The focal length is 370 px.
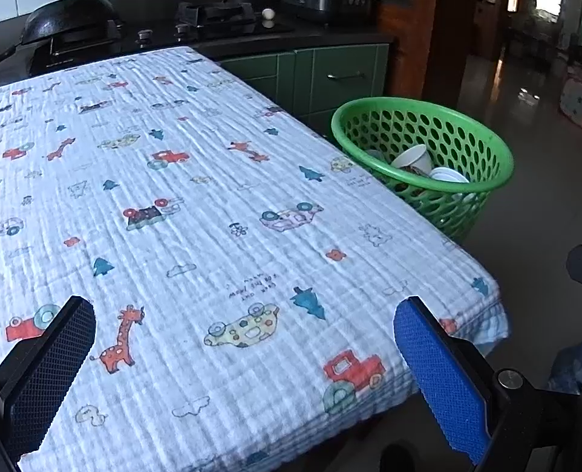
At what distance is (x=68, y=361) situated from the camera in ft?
0.271

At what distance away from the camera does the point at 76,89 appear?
0.522 metres

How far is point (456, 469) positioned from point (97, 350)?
1018 mm

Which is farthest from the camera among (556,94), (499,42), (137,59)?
(499,42)

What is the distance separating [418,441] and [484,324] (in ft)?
2.707

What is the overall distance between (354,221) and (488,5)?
17.558 feet

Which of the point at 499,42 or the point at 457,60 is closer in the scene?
the point at 457,60

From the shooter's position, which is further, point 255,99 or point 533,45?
point 533,45

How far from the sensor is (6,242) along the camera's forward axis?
0.824 feet

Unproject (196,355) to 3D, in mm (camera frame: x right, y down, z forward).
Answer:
(-53, 71, 207)

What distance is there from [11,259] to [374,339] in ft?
0.906

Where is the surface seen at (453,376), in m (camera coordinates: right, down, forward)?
(0.039, 0.034, 0.079)

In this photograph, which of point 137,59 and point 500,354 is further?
point 500,354

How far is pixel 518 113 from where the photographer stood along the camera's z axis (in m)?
2.761

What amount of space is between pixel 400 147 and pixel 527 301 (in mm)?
1062

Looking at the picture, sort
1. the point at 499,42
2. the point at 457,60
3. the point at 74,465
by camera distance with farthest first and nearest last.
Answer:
1. the point at 499,42
2. the point at 457,60
3. the point at 74,465

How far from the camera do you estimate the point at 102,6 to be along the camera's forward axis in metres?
0.795

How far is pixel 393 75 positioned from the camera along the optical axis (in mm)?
1199

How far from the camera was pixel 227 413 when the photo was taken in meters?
0.182

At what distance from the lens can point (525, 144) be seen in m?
2.300

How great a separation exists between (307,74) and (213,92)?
1.901 ft

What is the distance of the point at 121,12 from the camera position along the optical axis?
1.006m

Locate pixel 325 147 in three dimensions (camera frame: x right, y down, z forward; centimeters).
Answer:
(3.8, -9.5, 39.9)
